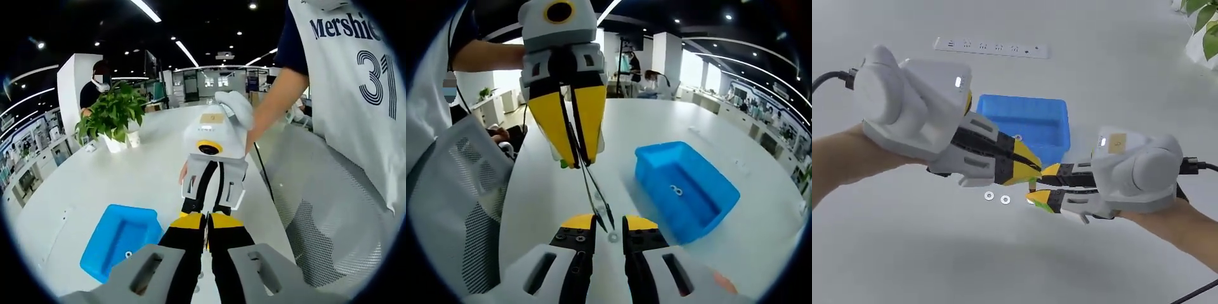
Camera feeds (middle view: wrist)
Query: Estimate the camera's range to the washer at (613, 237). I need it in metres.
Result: 0.145 m
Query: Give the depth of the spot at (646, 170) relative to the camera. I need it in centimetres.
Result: 19.5 cm
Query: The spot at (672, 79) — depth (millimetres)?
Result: 1957 mm
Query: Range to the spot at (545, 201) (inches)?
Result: 7.2 in
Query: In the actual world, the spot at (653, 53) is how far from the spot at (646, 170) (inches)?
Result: 182.0 in
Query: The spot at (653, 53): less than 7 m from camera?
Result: yes
